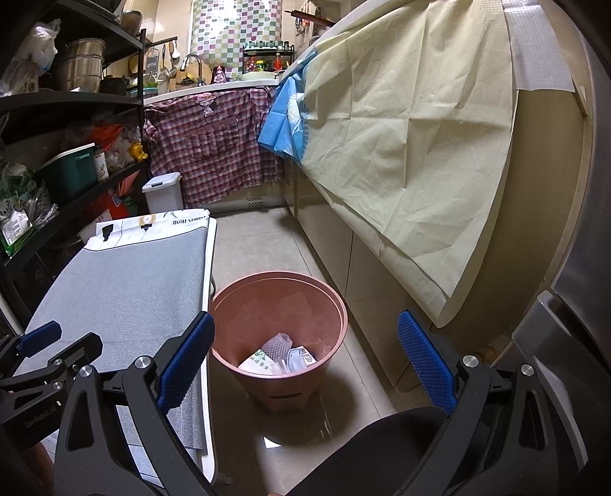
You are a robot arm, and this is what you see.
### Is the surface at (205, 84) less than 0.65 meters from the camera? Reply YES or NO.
NO

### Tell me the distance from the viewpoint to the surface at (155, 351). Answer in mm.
Roughly 261 millimeters from the viewpoint.

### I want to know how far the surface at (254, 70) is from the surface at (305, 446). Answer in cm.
Best guess: 204.0 centimeters.

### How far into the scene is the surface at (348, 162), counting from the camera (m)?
Maybe 0.394 meters.

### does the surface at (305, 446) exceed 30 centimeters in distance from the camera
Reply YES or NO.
YES

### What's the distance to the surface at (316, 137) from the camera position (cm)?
It's roughly 52.9 centimeters from the lens.

